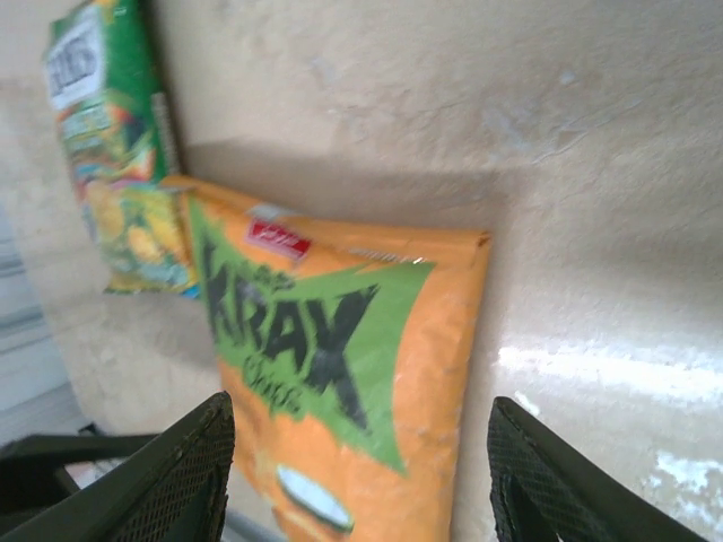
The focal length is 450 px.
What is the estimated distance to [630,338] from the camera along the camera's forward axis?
117mm

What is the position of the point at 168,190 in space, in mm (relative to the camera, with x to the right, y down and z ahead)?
(-90, -37, 209)

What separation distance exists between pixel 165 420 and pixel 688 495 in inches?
14.47

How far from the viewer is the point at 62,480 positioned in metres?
0.198

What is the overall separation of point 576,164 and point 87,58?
0.220 meters

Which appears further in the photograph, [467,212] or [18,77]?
[18,77]

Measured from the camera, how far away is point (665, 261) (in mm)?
106

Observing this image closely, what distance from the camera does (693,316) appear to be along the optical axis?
10.6 centimetres

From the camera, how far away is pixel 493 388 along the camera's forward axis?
5.91 inches

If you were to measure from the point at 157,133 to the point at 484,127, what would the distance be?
0.506ft

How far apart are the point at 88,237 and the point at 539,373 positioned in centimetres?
36.0

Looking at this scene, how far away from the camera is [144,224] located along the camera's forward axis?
22.3 cm

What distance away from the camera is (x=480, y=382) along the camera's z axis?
0.500 feet

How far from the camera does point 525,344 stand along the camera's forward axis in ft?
0.451

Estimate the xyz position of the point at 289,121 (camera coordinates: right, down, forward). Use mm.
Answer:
(-27, -57, 173)

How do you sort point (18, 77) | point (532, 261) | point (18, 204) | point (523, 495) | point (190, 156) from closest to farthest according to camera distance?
point (523, 495) < point (532, 261) < point (190, 156) < point (18, 77) < point (18, 204)

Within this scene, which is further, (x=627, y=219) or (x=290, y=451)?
(x=290, y=451)
